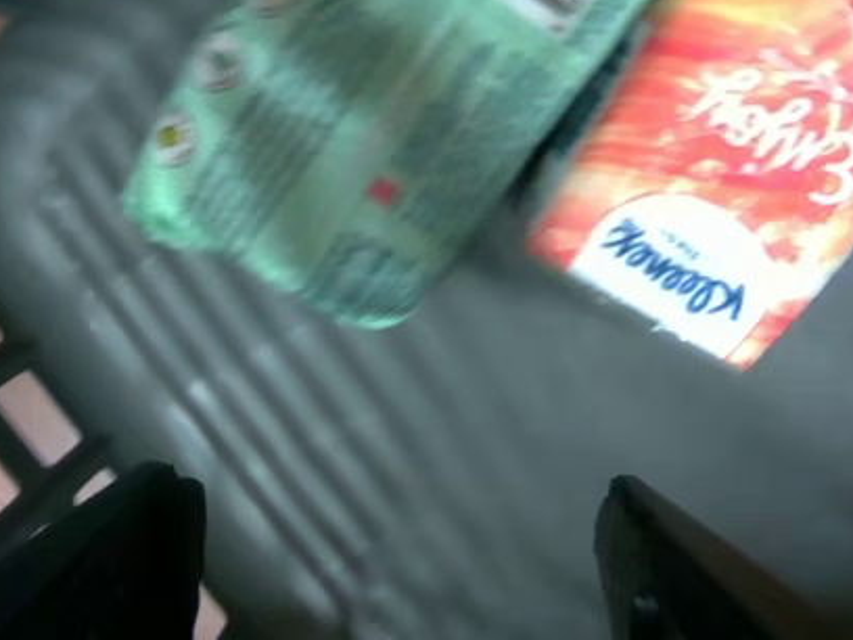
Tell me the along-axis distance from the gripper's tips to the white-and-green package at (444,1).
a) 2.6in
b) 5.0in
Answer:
a
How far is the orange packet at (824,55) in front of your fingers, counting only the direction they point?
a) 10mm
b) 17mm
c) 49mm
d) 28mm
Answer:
c
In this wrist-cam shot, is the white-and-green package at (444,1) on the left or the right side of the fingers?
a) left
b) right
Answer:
b
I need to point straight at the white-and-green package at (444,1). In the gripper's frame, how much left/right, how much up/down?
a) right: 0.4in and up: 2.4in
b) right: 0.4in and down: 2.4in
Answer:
a
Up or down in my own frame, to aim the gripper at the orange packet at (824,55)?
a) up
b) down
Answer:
a
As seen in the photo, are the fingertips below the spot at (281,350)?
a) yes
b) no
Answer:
a
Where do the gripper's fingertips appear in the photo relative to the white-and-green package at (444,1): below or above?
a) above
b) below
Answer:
b
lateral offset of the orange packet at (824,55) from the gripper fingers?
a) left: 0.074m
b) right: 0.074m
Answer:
b
